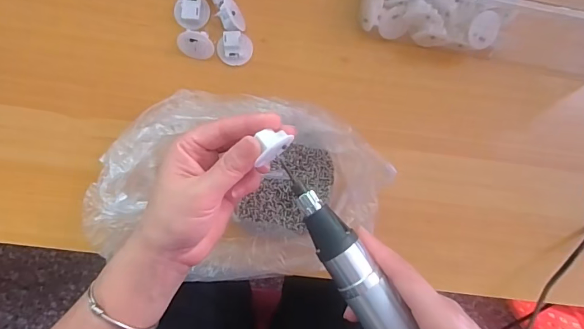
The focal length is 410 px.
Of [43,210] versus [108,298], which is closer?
[108,298]

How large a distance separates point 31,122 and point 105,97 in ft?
0.227

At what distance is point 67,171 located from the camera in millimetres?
383

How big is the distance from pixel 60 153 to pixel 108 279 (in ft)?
0.529

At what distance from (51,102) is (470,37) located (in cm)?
38.9

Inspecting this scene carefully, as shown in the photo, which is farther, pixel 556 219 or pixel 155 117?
pixel 556 219

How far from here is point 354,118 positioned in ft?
1.321

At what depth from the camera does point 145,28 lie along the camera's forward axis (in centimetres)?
39.2

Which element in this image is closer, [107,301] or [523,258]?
[107,301]

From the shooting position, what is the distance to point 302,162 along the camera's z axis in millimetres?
371

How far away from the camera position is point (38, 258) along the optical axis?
0.850 metres

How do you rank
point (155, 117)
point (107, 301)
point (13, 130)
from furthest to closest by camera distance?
point (13, 130)
point (155, 117)
point (107, 301)

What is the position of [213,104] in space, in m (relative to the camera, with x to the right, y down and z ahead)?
(-0.064, -0.049, 0.336)

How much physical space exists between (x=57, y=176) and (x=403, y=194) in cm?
32.9

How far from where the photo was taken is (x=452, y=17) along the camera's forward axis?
382 millimetres

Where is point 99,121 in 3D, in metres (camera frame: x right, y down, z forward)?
(-0.180, -0.040, 0.385)

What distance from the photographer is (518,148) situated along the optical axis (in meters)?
0.428

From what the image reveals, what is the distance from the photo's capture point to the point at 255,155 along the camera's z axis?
0.880 feet

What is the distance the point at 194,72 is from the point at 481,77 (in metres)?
0.290

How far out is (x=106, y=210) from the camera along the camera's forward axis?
0.330 meters

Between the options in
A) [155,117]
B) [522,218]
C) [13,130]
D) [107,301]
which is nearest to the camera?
[107,301]

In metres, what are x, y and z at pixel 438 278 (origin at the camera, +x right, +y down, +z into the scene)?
(0.140, 0.109, 0.391)

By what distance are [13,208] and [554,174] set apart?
52.5 centimetres
